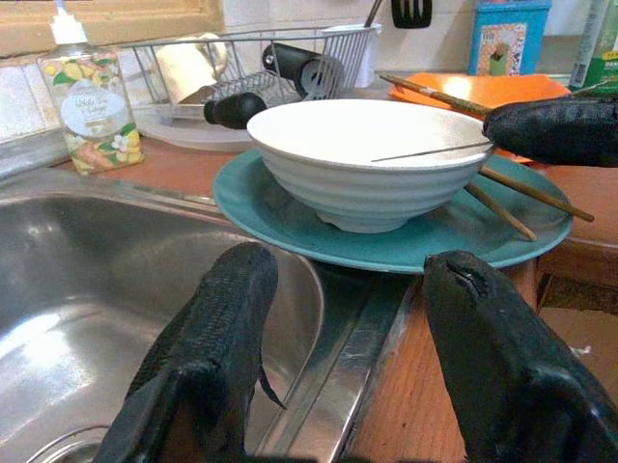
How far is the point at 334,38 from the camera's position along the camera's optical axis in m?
0.564

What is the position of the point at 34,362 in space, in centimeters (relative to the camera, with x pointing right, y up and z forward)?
(-27.3, -12.5, 38.2)

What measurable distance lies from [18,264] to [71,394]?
5.39 inches

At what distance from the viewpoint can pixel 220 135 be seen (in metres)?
0.453

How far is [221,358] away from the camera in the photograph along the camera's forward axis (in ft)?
0.200

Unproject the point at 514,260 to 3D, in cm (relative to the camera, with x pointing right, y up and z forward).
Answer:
(9.5, -1.2, 18.3)

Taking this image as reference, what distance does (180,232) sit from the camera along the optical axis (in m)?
0.333

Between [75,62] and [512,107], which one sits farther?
[75,62]

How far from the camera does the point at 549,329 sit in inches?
2.69

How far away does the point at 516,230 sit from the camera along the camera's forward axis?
0.739ft

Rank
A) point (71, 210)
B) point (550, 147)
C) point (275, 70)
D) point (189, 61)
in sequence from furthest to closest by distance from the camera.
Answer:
point (275, 70) → point (189, 61) → point (71, 210) → point (550, 147)

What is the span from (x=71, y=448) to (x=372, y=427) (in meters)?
0.291

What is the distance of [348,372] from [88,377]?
1.017 feet

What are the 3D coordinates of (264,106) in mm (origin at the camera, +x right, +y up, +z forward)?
(-55, 149, 452)

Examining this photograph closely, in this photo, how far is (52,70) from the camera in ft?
1.216

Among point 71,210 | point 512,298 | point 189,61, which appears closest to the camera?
point 512,298

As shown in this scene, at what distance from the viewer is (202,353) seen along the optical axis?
0.061m

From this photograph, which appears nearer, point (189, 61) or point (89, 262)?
point (89, 262)

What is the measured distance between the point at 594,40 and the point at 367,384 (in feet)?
2.209

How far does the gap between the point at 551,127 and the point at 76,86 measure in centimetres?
41.1

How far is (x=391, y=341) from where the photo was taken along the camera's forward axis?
18.8 centimetres

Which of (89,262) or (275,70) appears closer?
(89,262)

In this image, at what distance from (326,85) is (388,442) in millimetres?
524
